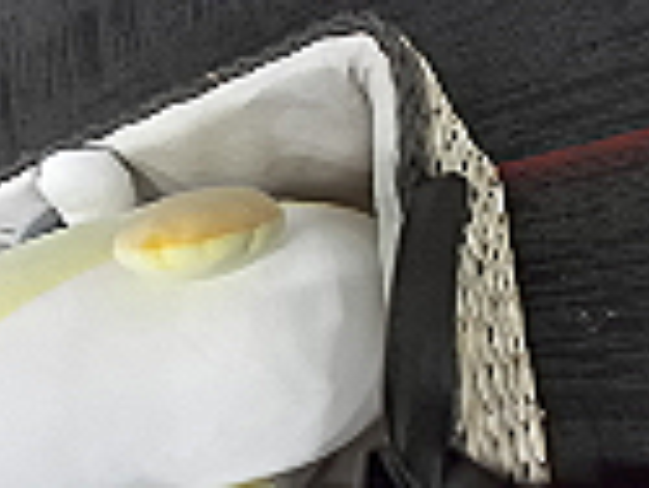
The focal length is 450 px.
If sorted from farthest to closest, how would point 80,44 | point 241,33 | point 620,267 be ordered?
point 80,44
point 241,33
point 620,267

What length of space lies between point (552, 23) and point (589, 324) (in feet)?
0.669

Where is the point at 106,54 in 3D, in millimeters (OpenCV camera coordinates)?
(-258, -224, 543)

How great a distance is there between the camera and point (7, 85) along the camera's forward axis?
0.645m

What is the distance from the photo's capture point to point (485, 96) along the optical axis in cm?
32.5

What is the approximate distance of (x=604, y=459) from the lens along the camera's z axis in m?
0.280

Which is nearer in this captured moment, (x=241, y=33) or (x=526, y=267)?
(x=526, y=267)

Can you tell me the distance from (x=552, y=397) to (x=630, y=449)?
2.00 inches

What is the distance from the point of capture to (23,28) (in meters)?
0.632

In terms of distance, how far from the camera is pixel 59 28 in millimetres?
591

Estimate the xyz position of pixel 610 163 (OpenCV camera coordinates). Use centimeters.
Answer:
(18.3, -5.1, 28.5)

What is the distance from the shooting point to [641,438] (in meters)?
0.271

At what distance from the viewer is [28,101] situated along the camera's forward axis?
24.28 inches

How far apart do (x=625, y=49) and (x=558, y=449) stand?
0.262 m

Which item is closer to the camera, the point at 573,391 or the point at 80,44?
the point at 573,391

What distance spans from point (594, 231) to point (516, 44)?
0.463 ft

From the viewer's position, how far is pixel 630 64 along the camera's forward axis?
0.923ft

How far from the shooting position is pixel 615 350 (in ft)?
0.917

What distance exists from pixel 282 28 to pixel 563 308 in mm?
334

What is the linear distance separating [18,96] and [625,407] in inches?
30.19

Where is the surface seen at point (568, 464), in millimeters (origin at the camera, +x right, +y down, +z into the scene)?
(160, 144, 290)

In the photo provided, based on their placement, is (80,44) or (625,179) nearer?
(625,179)

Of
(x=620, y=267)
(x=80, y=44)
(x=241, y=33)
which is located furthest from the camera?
(x=80, y=44)
